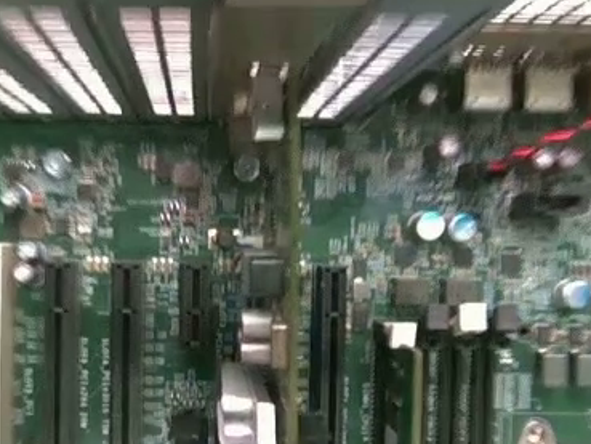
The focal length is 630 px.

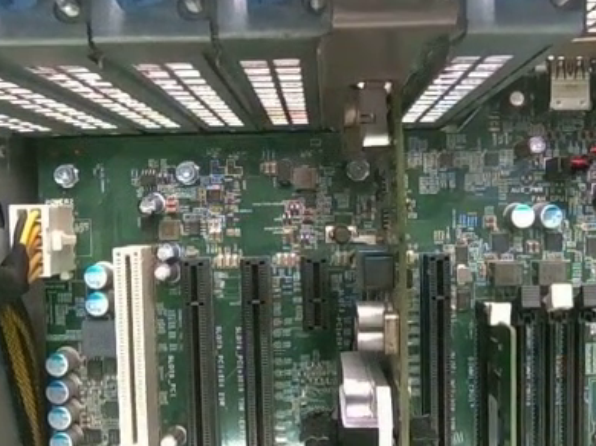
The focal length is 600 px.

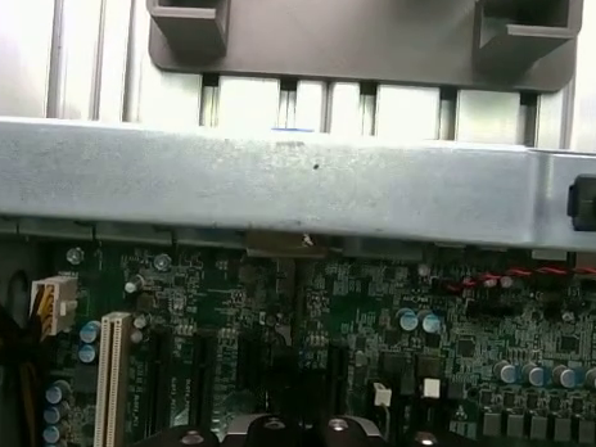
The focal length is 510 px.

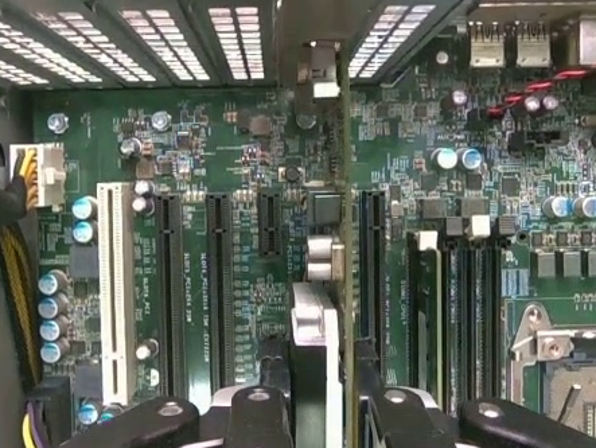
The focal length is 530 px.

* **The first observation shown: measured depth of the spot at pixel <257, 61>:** 12 cm.
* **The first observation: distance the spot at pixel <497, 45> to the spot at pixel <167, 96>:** 9 cm.
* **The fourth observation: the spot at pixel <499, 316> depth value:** 22 cm.
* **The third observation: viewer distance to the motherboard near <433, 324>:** 23 cm.
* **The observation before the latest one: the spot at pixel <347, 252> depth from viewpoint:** 13 cm.
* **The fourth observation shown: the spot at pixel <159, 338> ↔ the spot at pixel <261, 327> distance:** 4 cm.
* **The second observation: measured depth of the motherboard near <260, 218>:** 21 cm.
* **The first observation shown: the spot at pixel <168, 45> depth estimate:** 12 cm.
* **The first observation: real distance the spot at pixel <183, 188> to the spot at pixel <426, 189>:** 8 cm.
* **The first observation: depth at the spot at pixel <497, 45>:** 18 cm.
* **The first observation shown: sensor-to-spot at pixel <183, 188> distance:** 19 cm.
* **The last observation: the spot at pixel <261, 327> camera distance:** 22 cm.
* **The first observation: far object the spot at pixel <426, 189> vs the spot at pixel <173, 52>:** The spot at pixel <426, 189>.
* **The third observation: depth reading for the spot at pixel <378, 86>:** 26 cm.
